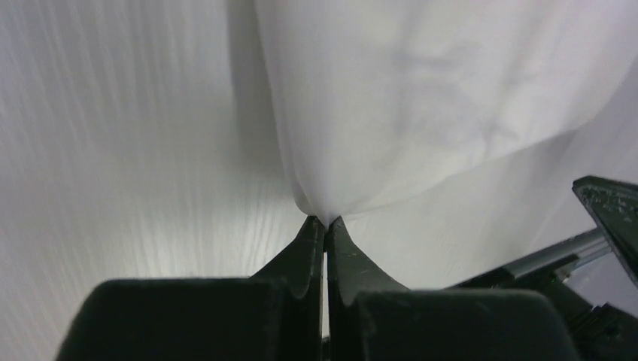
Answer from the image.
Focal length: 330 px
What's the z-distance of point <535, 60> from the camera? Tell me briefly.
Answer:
The camera is 188 millimeters from point <535, 60>.
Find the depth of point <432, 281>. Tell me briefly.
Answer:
303 millimeters, roughly.
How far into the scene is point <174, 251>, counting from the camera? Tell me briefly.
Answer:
143 millimeters, roughly.
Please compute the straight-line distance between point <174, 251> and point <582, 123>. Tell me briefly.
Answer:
I get 317 millimeters.
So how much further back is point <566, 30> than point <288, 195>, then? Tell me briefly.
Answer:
Estimated 30 millimeters.
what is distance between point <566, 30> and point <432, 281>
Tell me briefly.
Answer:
Approximately 219 millimeters.
